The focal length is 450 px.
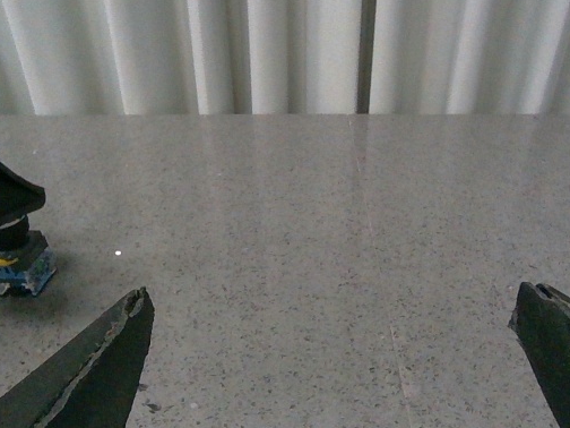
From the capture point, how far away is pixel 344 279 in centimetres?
34.5

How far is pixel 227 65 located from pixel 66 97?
0.845 feet

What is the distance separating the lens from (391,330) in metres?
0.30

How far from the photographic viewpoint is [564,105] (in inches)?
26.35

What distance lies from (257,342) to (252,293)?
46mm

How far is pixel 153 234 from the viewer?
0.40m

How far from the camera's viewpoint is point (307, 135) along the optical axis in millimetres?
590

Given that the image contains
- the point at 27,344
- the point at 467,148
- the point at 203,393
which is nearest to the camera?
the point at 203,393

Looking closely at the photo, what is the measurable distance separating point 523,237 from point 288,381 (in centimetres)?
25.0

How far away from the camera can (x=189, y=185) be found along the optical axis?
477 millimetres

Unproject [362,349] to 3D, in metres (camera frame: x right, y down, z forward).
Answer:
(0.049, 0.086, 0.288)

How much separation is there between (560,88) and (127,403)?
75.2 centimetres

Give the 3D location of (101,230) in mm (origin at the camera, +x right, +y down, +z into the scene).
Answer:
(-166, 15, 405)

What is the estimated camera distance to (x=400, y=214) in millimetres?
423

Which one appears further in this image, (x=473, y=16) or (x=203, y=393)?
(x=473, y=16)

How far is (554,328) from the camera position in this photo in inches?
3.44

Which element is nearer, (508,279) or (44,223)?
(508,279)

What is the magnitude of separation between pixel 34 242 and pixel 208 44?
1.340ft

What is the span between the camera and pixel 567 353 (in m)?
0.09

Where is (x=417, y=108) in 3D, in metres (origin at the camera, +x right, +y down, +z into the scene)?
(0.204, -0.163, 0.687)

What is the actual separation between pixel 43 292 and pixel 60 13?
475 millimetres

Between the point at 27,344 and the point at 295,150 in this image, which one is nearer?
the point at 27,344

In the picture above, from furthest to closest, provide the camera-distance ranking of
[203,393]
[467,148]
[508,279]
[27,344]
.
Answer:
[467,148] > [508,279] > [27,344] > [203,393]
